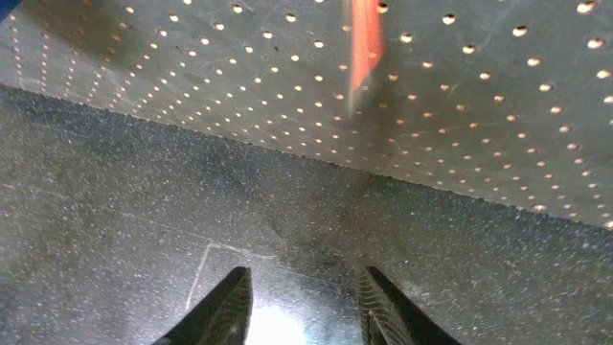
What translation of the gripper, in its own frame, lands the fingertips on the pegboard at (480, 123)?
A. right 0.095 meters / up 0.018 meters / forward 0.094 meters
B. left 0.095 meters / up 0.018 meters / forward 0.094 meters
A

